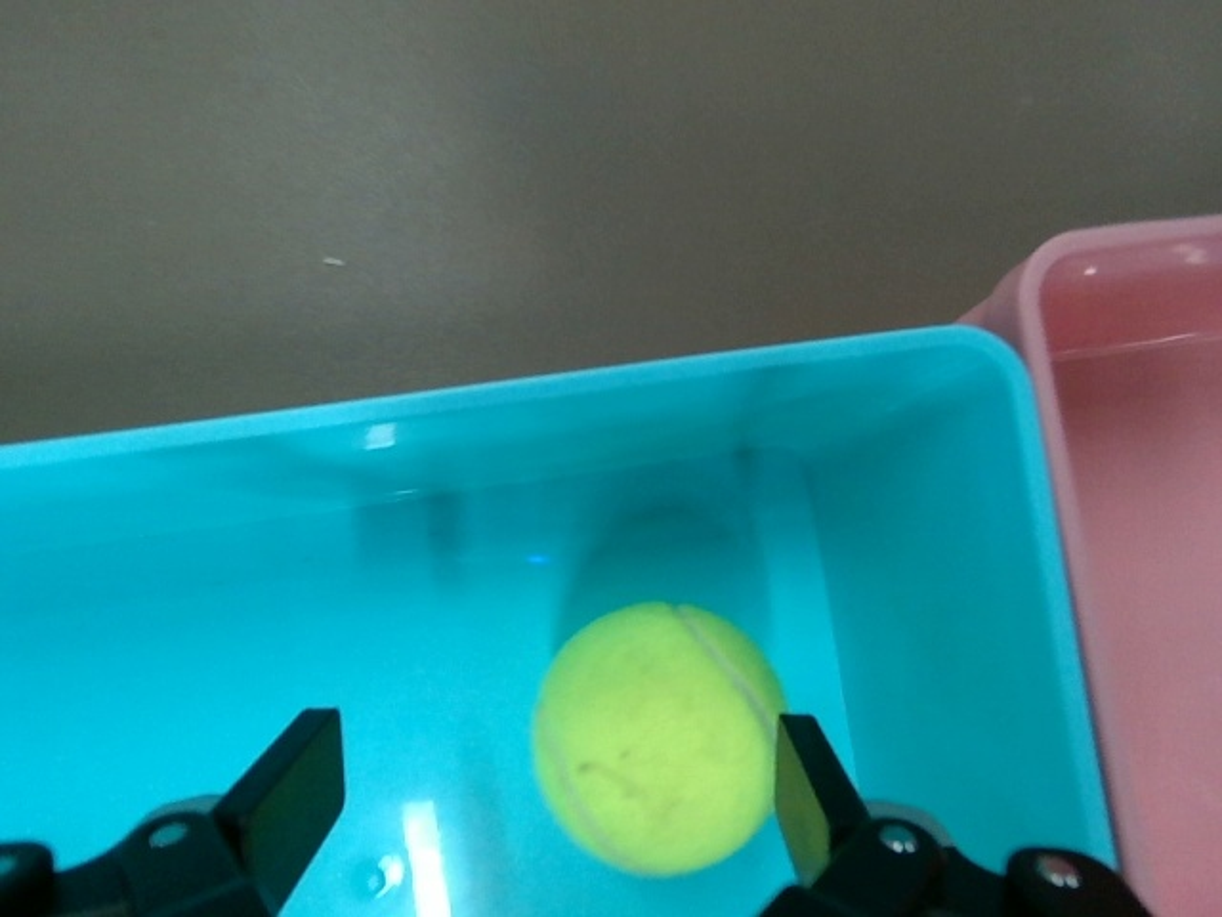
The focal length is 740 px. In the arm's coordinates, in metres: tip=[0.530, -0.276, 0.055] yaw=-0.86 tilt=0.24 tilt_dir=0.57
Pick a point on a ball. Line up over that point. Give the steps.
Ball: pixel (659, 738)
Going straight down, the gripper lands at: (567, 721)
Offset right in the image ≈ 0.021 m
Offset up in the image ≈ -0.002 m
Image right, in the arm's axes = (cos(yaw), sin(yaw)) = (cos(-0.86), sin(-0.86)) = (0.652, -0.758)
Image up, in the arm's axes = (-sin(yaw), cos(yaw)) = (0.758, 0.652)
Move = offset right × image right + offset up × image up = 0.021 × (0.652, -0.758) + (-0.002) × (0.758, 0.652) = (0.012, -0.017) m
Target = tip + move = (0.530, -0.276) + (0.012, -0.017) = (0.542, -0.293) m
Length of the move = √(0.012² + (-0.017)²) = 0.021 m
Already lined up (within 0.02 m)? 0.021 ≥ 0.02, so no
